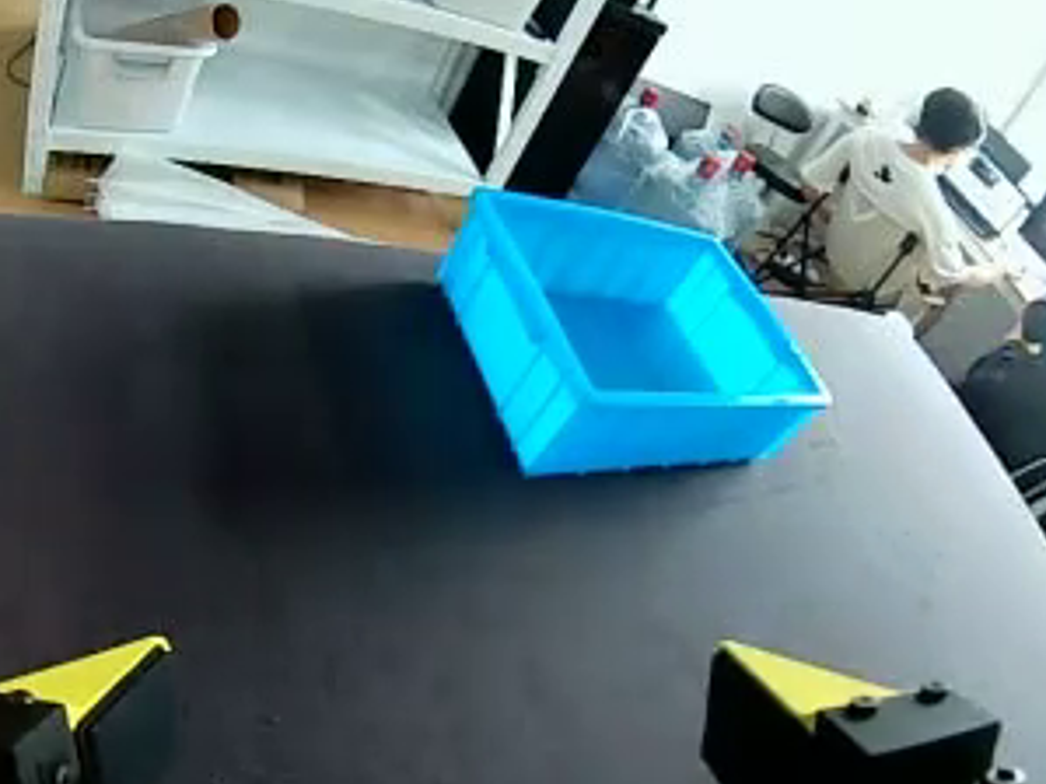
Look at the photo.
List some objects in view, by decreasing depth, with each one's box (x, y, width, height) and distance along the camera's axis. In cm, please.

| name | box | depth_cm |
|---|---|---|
| black office chair | [749, 168, 171, 144] | 212.6 |
| plastic water bottle | [570, 88, 98, 118] | 186.3 |
| white metal shelf | [49, 49, 430, 147] | 156.1 |
| white storage bin | [56, 21, 161, 112] | 127.6 |
| brown cardboard tube | [112, 4, 129, 42] | 126.4 |
| blue plastic bin | [441, 189, 388, 287] | 51.2 |

